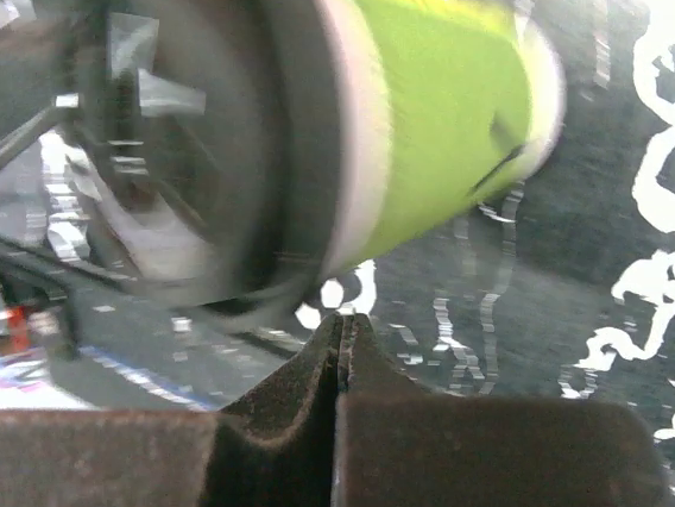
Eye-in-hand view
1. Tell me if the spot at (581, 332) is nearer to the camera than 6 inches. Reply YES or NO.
NO
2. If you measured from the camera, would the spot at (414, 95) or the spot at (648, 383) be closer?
The spot at (414, 95) is nearer the lens.
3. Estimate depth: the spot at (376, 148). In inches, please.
I'd estimate 4.1 inches.
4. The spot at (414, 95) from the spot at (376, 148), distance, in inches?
Best guess: 0.7 inches.
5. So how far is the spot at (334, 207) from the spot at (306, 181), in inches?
Close to 0.3 inches.
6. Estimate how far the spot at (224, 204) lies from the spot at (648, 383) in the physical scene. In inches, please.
Around 7.0 inches.
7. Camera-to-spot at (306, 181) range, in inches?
4.0 inches, roughly.
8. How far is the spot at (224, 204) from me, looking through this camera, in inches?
I'd estimate 4.2 inches.
